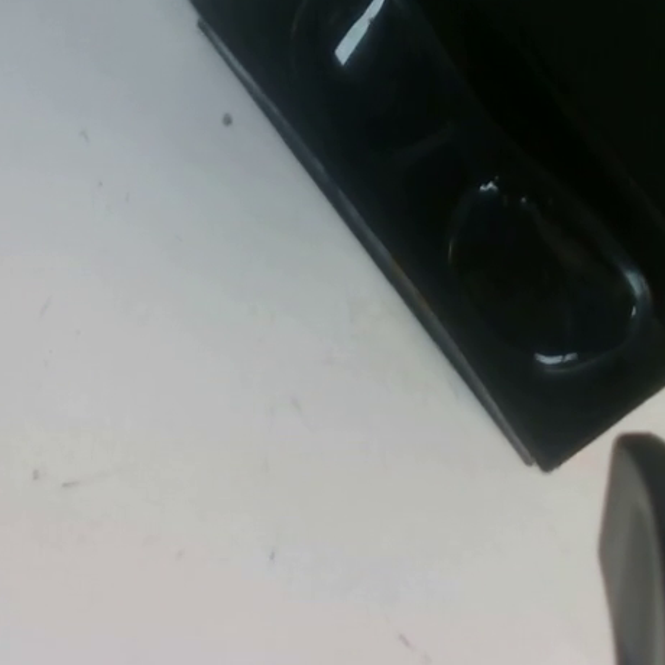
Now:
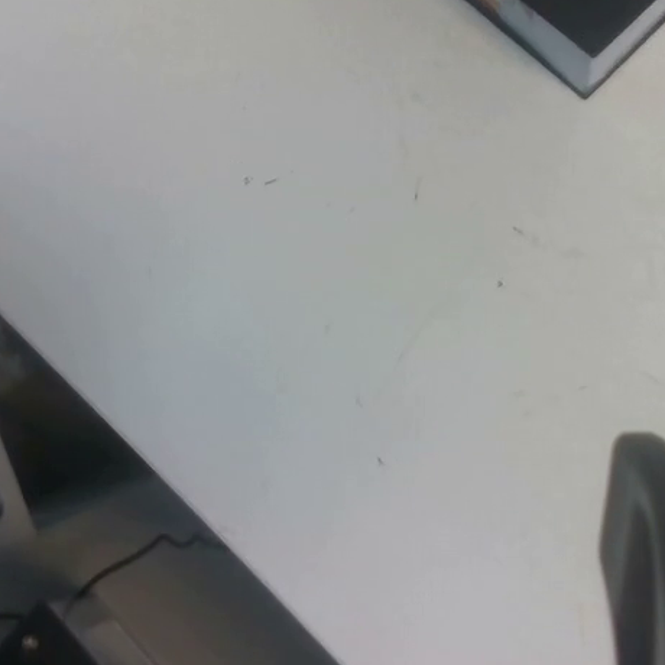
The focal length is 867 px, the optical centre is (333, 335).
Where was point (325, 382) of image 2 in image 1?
out of view
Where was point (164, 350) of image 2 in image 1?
out of view
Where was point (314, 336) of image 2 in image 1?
out of view
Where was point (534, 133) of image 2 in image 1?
[451, 485]
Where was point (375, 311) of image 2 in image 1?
out of view
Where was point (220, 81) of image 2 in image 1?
[5, 289]
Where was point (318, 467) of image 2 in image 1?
out of view
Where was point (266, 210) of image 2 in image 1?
[48, 511]
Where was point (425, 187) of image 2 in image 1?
[283, 529]
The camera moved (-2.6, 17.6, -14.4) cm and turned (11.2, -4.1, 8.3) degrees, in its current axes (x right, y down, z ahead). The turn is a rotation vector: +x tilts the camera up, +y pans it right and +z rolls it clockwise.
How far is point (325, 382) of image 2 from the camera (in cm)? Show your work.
In image 1: out of view, so can't triangulate
Estimated depth ≈ 38.3 cm
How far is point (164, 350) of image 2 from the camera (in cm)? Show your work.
In image 1: out of view, so can't triangulate
Estimated depth ≈ 40.1 cm
